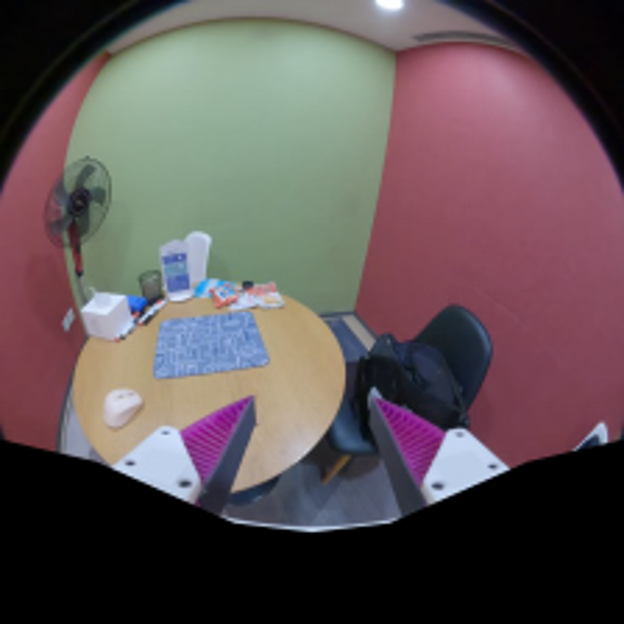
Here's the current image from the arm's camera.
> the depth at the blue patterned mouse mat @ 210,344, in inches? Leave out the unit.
24
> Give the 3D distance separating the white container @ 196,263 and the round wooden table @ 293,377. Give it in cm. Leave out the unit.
90
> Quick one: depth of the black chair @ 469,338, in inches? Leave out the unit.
30
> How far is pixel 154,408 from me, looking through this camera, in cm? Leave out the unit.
40
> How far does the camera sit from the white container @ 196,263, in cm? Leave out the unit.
115
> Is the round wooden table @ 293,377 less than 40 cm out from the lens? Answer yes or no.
no
